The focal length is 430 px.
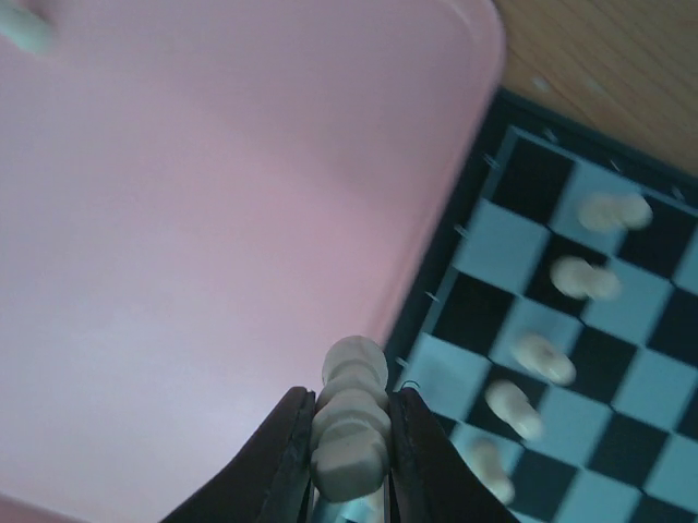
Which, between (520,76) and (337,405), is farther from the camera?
(520,76)

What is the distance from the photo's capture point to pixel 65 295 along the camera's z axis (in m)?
0.194

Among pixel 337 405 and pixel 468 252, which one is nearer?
pixel 337 405

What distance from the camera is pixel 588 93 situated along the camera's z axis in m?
0.195

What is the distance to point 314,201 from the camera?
193 mm

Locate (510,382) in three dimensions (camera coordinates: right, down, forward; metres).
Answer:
(0.073, 0.055, 0.192)

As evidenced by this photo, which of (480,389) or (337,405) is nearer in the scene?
(337,405)

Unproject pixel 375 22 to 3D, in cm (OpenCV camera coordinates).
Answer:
(1.1, -10.4, 18.5)

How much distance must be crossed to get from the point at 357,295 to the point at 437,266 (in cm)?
4.0

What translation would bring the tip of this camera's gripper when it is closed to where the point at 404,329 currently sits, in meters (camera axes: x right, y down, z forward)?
(0.023, -0.004, 0.093)

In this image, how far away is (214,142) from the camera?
0.620 ft

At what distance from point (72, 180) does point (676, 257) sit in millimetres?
272

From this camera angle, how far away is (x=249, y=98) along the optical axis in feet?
0.615

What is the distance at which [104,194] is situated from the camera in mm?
189

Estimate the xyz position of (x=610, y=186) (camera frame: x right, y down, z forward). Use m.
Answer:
(0.114, -0.032, 0.185)

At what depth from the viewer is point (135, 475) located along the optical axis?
0.204m

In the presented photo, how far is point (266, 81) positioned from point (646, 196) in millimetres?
174

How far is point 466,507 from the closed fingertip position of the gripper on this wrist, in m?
0.047

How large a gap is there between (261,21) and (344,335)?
0.474ft

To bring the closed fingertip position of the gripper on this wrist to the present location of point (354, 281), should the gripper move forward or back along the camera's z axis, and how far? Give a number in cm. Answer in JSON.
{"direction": "forward", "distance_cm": 10.3}

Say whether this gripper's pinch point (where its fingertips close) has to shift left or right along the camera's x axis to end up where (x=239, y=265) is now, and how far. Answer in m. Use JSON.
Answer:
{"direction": "left", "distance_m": 0.051}

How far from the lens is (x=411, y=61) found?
0.615 feet

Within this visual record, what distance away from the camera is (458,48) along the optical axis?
18.6 cm

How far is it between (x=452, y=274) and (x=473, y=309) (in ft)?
0.062

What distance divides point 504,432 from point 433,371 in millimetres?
45
